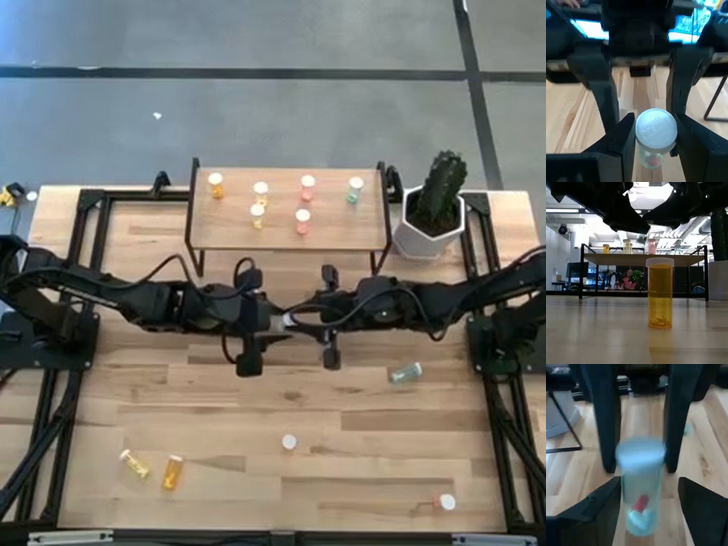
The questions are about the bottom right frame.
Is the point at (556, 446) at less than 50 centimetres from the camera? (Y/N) Y
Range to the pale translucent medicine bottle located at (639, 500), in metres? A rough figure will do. 0.10 metres
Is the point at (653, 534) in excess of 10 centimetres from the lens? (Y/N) Y
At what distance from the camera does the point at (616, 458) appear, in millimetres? 100 millimetres
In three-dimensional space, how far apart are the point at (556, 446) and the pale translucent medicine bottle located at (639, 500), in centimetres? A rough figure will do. 36 centimetres
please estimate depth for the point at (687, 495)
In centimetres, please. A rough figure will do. 9 centimetres
